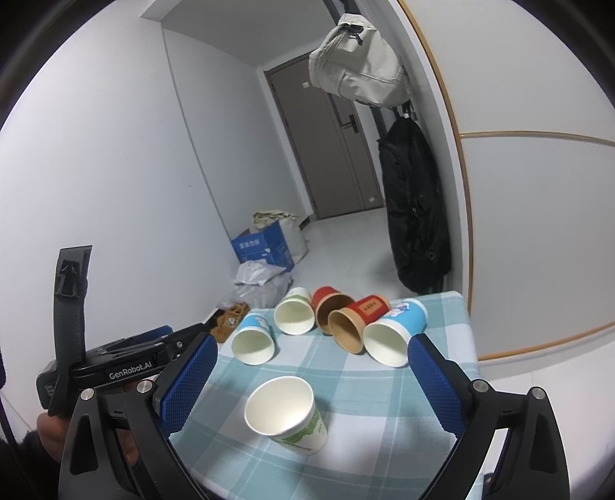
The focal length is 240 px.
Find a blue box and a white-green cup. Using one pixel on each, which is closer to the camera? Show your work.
Blue box: at (268, 244), depth ≈ 155.8 cm
White-green cup: at (280, 410), depth ≈ 22.1 cm
Compare the depths: 22.1 < 155.8
Closer: white-green cup
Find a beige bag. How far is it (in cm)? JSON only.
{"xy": [353, 65], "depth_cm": 37.7}
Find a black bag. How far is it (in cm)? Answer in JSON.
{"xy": [411, 179], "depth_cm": 48.9}
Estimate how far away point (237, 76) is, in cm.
178.4
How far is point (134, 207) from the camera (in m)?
0.956
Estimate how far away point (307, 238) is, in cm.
237.8
